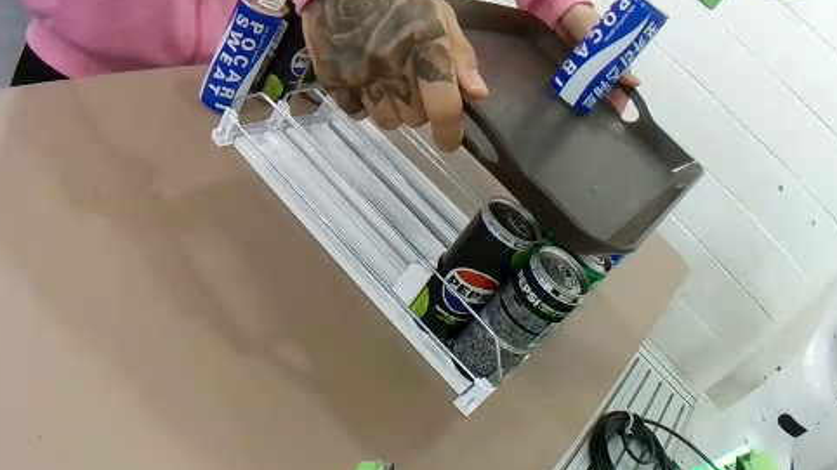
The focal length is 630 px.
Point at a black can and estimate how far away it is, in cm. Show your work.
Location: (500, 235)
Edge pixels: (450, 246), (497, 287)
Apparent size = √((497 - 450)² + (287 - 246)²) = 62 px
Actual size ≈ 5.2 cm
Depth = focal length · actual size / apparent size = 630 · 5.2 / 62 = 52.8 cm
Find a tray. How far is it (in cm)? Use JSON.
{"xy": [598, 174], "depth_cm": 54.1}
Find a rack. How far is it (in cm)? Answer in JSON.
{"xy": [374, 208], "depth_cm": 66.2}
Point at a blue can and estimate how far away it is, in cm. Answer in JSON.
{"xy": [601, 59], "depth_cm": 57.5}
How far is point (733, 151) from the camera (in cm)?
179.4
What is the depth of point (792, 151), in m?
1.694
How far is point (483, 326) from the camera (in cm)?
52.8
